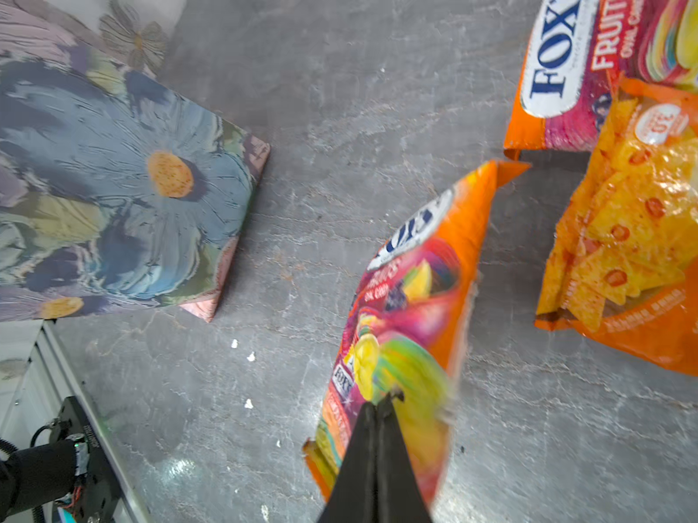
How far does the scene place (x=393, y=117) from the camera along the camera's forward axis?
0.878ft

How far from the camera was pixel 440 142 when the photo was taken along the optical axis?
238 millimetres

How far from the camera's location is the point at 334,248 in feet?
0.916

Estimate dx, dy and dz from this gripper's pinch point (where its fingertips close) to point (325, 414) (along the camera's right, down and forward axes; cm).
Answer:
(-1.7, 1.0, 2.7)

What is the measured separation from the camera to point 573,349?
0.167 m

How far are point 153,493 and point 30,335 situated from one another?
0.473 meters

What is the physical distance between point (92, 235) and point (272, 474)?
0.227m

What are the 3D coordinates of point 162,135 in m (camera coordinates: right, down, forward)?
(-0.150, -0.097, 0.253)

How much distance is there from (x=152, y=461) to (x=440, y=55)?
1.662ft

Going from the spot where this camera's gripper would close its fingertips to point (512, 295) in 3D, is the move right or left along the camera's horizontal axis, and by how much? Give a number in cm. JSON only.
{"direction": "right", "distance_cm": 10.2}

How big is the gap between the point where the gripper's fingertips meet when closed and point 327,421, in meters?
0.028

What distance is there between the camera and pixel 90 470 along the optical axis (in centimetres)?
41.5

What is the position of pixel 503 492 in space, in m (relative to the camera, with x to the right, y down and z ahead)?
(0.094, 0.131, 0.176)

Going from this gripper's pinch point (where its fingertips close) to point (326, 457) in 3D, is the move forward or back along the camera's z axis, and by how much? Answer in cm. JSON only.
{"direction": "back", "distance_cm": 2.3}

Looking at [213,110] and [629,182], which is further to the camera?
[213,110]

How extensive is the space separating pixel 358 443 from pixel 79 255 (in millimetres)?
228

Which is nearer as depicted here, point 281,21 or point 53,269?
point 53,269

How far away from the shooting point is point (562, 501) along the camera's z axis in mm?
160

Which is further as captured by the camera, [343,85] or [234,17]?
[234,17]

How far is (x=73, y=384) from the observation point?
1.674 feet

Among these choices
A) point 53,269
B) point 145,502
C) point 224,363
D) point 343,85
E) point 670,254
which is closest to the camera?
point 670,254

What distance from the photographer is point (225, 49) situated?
1.509 feet

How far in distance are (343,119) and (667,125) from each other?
0.814 ft

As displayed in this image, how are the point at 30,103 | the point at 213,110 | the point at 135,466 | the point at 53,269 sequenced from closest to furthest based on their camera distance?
the point at 30,103 < the point at 53,269 < the point at 135,466 < the point at 213,110

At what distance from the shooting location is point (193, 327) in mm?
373

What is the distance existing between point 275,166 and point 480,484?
330mm

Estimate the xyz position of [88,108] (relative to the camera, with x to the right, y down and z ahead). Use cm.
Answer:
(-17.1, -9.5, 21.0)
